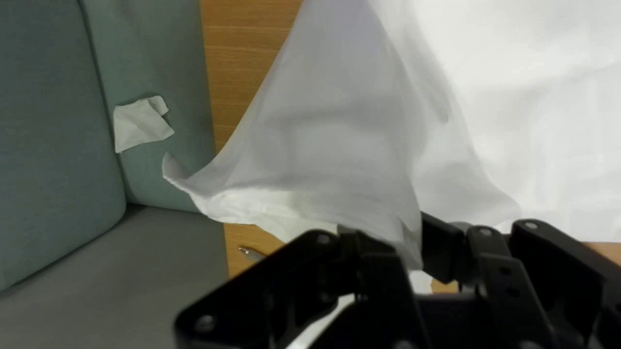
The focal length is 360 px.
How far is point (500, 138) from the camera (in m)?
0.387
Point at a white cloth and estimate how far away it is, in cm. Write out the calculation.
Location: (141, 126)
Edge pixels: (134, 102), (145, 142)
Size in the image = sqrt((145 - 134)**2 + (142 - 102)**2) = 41 px
Actual size ~ 10.6 cm
Depth = focal length * actual size / size in the image = 360 * 10.6 / 41 = 93.1 cm
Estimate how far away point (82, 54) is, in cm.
84.1
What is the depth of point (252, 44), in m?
0.456
